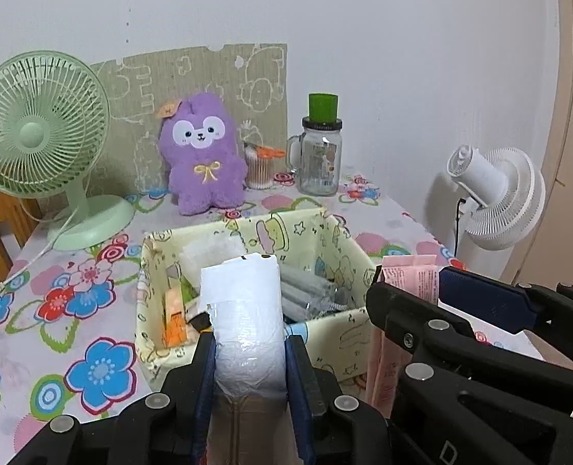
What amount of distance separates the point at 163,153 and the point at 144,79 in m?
0.16

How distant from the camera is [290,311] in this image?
0.26 metres

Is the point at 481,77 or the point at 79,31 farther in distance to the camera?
the point at 481,77

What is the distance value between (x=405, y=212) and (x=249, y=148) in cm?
31.5

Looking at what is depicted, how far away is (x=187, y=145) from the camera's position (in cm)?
49.6

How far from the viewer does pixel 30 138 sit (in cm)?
28.6

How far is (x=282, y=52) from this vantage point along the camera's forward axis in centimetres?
55.6

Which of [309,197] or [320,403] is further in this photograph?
[309,197]

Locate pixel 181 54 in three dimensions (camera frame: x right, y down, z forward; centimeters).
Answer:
(-18.2, -33.6, 49.9)

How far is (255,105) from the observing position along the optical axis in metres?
0.60

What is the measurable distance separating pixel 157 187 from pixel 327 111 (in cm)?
36.9

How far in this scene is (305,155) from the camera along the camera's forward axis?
21.88 inches

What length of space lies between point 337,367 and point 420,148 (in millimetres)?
704

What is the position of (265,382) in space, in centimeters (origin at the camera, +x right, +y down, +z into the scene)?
(-0.6, 5.0, 9.7)

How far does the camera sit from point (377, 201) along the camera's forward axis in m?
0.58

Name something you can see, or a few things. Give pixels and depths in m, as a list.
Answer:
- purple plush toy (203, 153): 0.498 m
- green desk fan (37, 132): 0.290 m

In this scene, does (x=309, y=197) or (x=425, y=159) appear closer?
(x=309, y=197)

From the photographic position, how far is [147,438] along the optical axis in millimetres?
55
